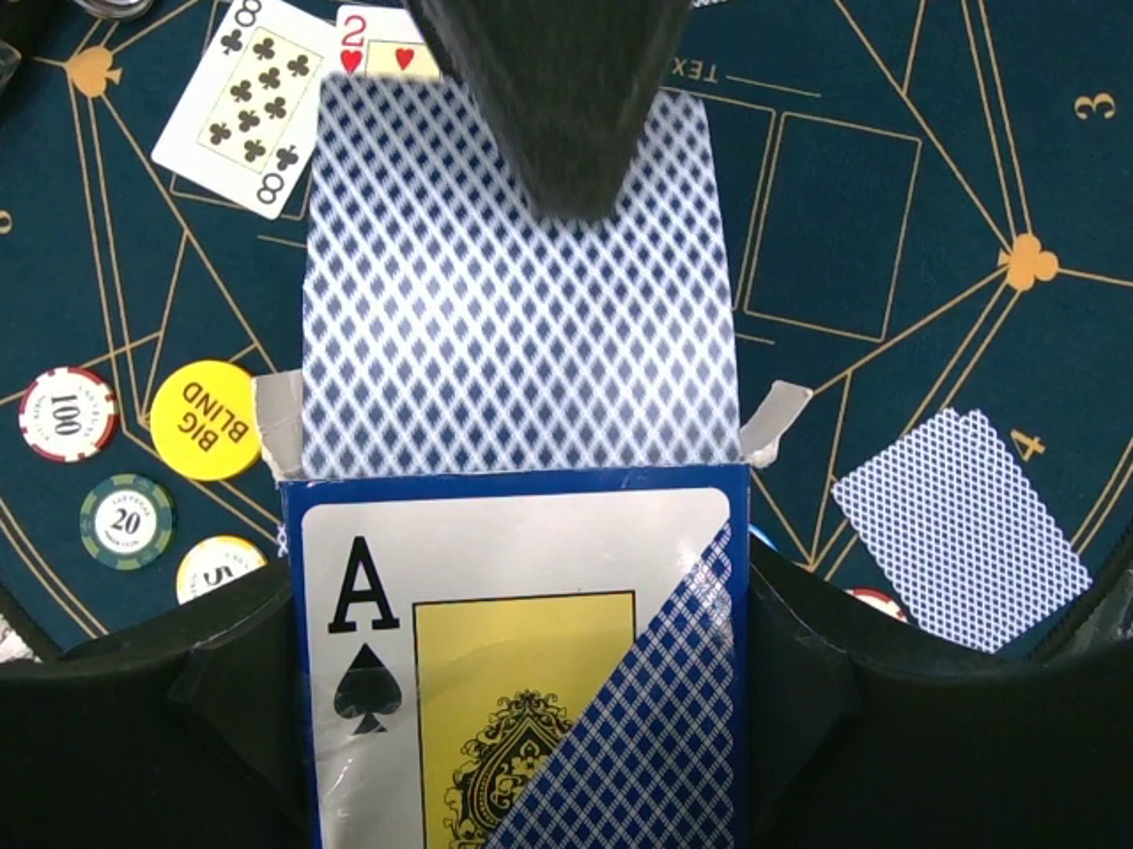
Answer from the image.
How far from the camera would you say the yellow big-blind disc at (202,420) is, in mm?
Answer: 289 millimetres
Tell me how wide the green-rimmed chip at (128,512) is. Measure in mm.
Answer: 40 millimetres
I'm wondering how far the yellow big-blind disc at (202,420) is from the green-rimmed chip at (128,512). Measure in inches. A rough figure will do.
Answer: 2 inches
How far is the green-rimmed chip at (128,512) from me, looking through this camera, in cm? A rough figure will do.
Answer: 29 centimetres
